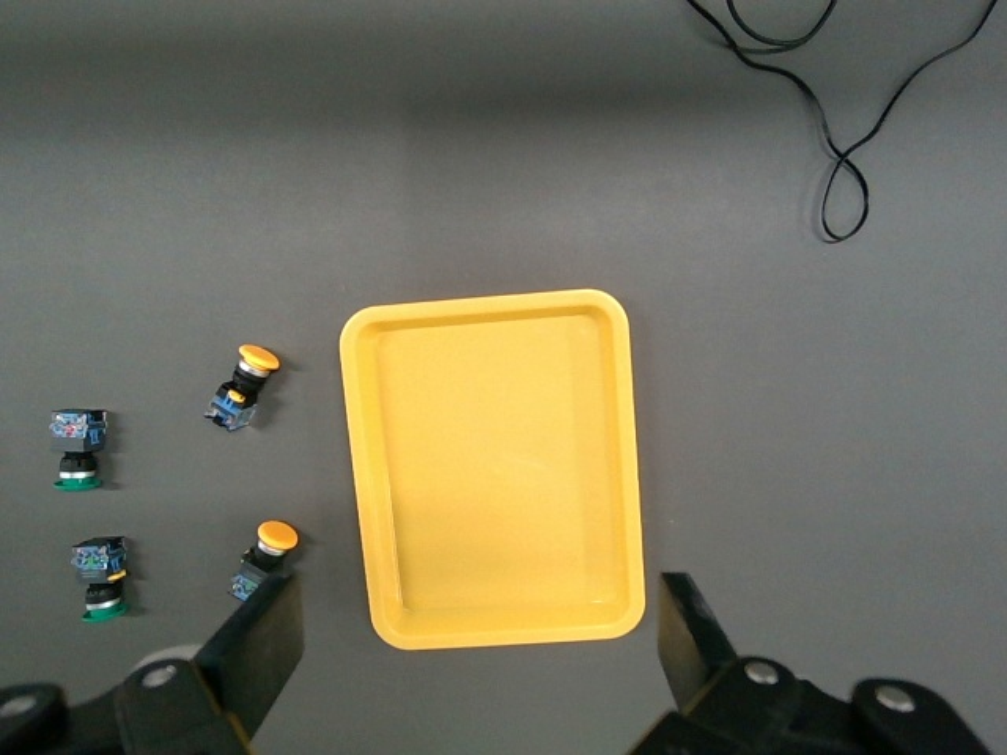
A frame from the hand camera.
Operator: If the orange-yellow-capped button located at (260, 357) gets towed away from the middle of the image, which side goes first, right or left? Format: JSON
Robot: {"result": "left"}
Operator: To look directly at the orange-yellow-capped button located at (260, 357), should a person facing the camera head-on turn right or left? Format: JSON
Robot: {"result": "right"}
